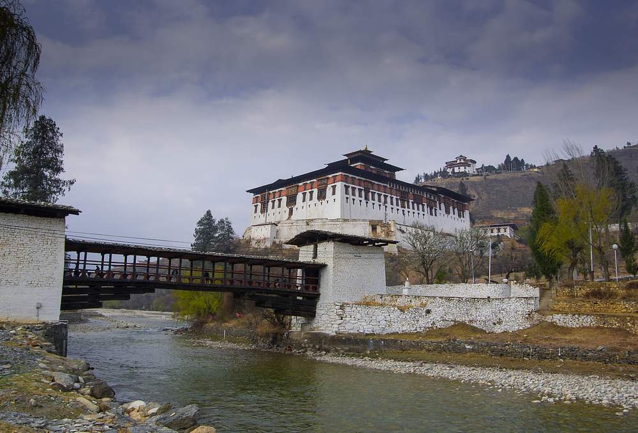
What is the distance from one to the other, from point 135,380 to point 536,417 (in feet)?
48.2

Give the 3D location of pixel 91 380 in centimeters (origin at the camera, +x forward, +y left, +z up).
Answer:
(1238, 650, -470)

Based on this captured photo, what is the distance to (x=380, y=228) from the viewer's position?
6200cm

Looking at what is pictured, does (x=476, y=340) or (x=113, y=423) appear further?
(x=476, y=340)

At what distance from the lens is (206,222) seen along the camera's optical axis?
66125 millimetres

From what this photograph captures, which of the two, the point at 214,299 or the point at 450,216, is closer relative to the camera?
the point at 214,299

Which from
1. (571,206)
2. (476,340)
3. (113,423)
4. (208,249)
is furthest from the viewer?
(208,249)

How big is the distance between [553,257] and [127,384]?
2547 cm

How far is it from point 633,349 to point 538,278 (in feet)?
50.9

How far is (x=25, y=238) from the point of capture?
17625 millimetres

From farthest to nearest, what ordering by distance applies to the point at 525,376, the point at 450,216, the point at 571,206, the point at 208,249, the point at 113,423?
the point at 450,216
the point at 208,249
the point at 571,206
the point at 525,376
the point at 113,423

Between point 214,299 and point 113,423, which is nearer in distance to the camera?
point 113,423

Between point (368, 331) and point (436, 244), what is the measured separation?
2002 cm

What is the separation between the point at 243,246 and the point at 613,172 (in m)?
49.6

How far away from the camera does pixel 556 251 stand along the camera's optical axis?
2766 cm

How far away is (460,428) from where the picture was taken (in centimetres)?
1191

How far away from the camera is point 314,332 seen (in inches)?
1035

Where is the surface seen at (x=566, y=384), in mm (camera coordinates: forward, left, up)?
(15672, -8972, -6085)

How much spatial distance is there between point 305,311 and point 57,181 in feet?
82.5

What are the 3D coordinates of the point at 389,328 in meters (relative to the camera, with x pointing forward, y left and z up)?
(25.52, -4.15, -6.60)

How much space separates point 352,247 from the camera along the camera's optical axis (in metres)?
27.9

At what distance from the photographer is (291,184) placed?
6912 centimetres

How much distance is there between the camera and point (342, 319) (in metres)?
26.0
